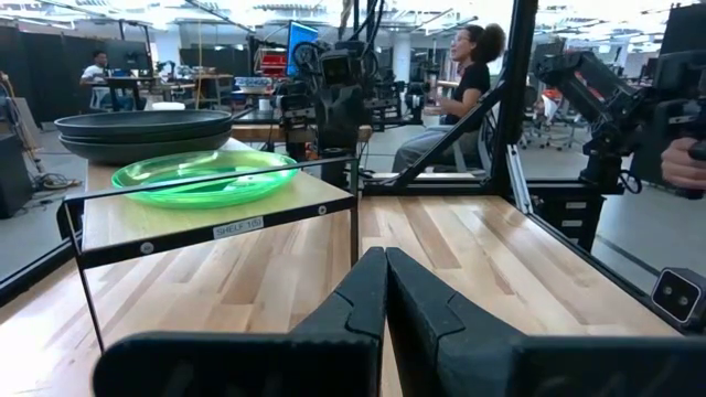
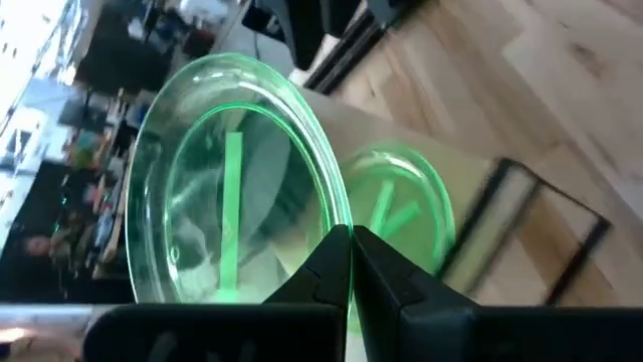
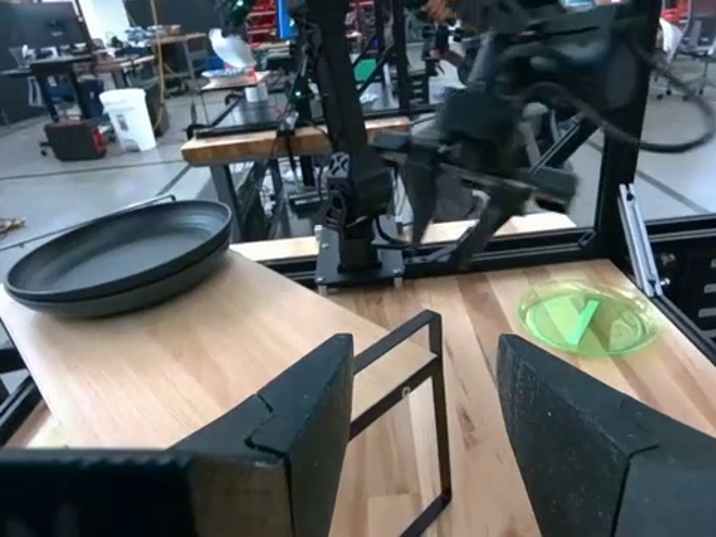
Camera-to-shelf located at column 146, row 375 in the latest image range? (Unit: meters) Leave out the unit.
0.3
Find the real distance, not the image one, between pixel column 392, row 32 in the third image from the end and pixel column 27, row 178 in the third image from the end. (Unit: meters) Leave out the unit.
3.9
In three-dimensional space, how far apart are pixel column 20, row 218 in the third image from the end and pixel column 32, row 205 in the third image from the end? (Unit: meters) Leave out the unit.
0.3
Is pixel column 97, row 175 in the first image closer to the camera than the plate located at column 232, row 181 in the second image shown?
no
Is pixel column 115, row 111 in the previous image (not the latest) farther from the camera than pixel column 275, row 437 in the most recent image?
yes
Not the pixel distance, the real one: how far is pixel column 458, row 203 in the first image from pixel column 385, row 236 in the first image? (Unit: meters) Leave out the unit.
0.2
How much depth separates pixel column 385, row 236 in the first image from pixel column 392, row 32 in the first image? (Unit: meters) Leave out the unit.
3.6
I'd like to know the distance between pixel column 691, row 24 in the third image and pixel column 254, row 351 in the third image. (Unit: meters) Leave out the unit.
6.1
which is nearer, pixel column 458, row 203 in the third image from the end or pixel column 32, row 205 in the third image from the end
pixel column 458, row 203 in the third image from the end
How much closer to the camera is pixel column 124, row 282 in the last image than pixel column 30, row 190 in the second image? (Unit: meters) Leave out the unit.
3.0
